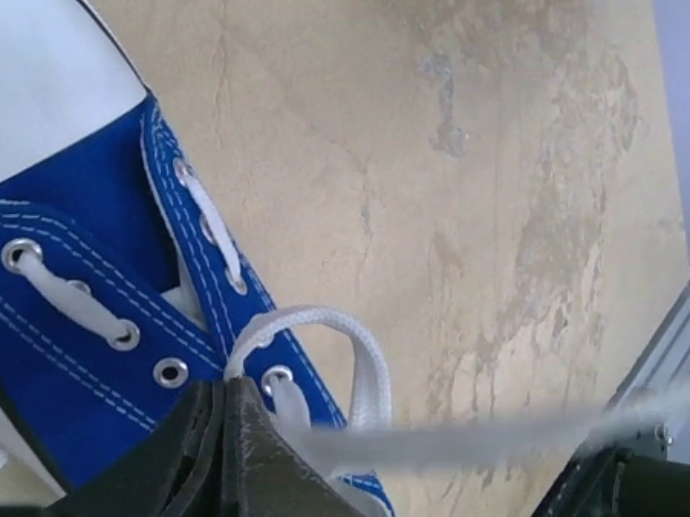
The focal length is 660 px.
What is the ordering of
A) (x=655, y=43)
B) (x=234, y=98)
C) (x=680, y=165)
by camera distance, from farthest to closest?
(x=680, y=165)
(x=655, y=43)
(x=234, y=98)

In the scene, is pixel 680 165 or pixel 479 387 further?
pixel 680 165

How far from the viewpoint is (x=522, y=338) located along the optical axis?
0.424 metres

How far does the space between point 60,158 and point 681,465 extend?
18.52 inches

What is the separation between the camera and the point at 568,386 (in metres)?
0.472

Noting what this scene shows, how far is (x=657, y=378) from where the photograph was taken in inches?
23.51

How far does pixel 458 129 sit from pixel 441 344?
117 millimetres

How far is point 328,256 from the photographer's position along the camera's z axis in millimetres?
290

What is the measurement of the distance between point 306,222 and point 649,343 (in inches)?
16.78

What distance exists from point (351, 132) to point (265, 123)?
0.052 meters

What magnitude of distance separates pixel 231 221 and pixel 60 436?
109 millimetres

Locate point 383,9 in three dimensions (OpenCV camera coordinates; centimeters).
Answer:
(1.7, -11.9, 32.3)

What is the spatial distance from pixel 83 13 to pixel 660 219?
1.858 ft

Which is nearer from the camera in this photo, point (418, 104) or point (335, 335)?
point (335, 335)

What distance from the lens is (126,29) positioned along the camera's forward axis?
0.216 meters

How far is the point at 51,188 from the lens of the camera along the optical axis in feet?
0.505

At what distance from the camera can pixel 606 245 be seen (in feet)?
1.724

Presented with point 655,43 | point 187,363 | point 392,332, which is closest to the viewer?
point 187,363

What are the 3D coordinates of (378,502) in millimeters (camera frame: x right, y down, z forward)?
(10, 77, 208)

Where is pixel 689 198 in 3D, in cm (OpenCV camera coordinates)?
(32.2, -5.6, 66.9)

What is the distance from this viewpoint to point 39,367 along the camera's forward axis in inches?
6.30

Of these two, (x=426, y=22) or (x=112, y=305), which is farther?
(x=426, y=22)

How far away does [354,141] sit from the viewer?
30.5 centimetres
